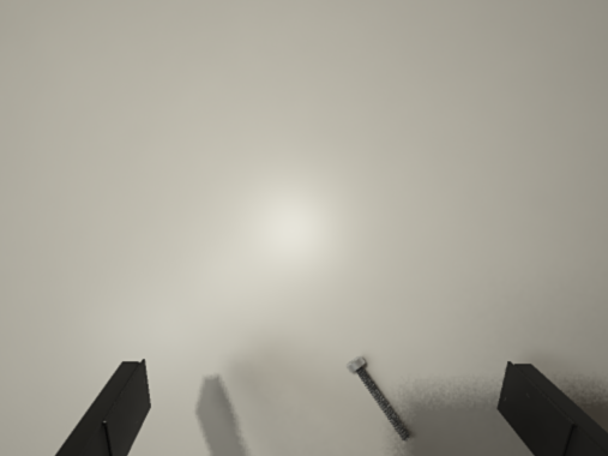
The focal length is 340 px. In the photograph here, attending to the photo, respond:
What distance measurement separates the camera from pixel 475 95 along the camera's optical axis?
0.392ft

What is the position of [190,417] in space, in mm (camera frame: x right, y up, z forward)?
(-40, -65, 113)

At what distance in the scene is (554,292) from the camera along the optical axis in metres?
0.10

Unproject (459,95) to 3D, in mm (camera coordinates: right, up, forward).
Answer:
(52, 44, 120)

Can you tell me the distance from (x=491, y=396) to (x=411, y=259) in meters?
0.04

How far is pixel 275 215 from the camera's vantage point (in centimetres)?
12.3

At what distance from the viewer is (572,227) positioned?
10.6 cm

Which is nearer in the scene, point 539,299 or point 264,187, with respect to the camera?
point 539,299

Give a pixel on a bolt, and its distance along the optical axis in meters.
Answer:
(378, 397), 0.101 meters

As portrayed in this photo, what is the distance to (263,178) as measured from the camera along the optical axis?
0.416 ft

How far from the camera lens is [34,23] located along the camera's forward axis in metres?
0.17

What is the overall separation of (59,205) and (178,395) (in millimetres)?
95

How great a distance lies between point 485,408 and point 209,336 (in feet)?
0.29

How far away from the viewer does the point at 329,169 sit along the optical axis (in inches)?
4.84

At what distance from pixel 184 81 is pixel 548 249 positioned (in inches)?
5.69

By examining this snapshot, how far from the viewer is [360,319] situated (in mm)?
110
